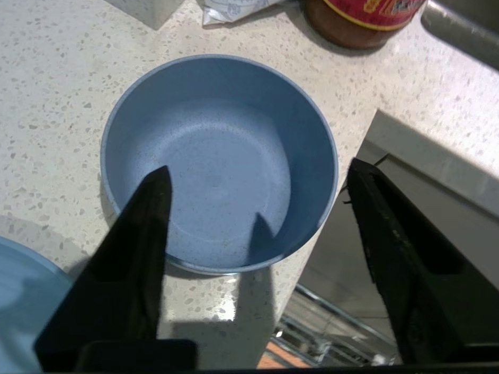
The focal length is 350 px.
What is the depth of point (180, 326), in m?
0.200
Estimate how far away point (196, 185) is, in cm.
22.2
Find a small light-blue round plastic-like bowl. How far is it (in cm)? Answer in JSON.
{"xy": [219, 161], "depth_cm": 22.8}
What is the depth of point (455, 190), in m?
0.296
